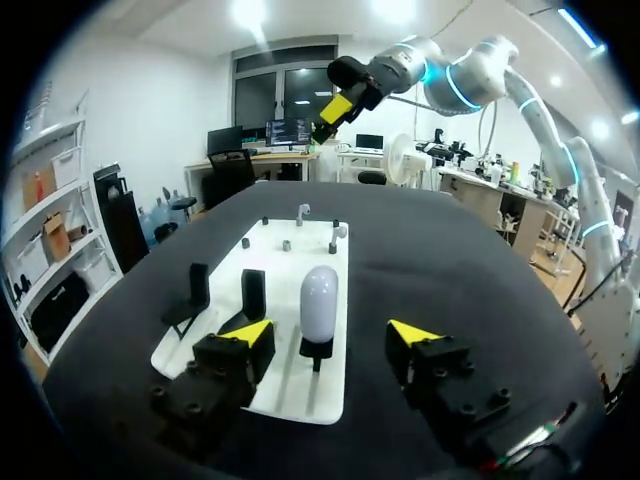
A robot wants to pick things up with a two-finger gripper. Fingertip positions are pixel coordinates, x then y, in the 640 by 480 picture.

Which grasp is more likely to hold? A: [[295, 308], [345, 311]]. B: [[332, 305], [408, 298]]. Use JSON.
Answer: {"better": "A", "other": "finger_hits_object"}

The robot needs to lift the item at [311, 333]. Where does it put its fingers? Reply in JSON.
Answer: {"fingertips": [[286, 318], [352, 322]]}

